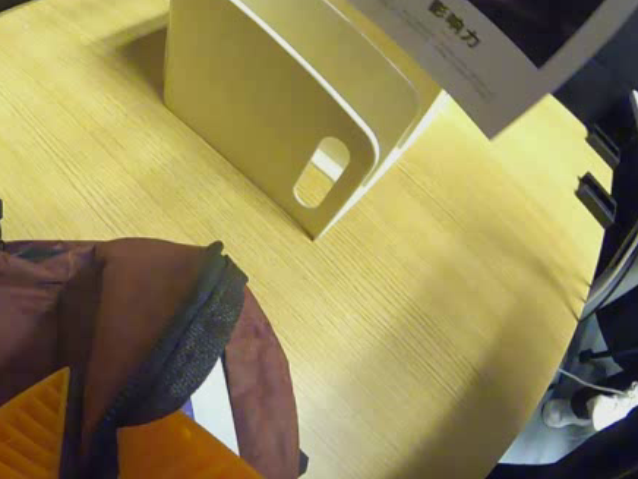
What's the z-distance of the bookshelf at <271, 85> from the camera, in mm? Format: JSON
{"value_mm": 327}

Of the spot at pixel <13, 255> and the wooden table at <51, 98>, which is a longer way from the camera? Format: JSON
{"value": "wooden table at <51, 98>"}

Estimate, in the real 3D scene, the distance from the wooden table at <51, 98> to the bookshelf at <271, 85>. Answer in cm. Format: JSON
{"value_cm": 22.1}

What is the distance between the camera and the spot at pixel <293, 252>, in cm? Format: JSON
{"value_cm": 40.1}

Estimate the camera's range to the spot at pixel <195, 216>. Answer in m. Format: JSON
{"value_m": 0.378}

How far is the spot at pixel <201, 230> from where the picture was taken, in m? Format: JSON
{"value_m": 0.374}

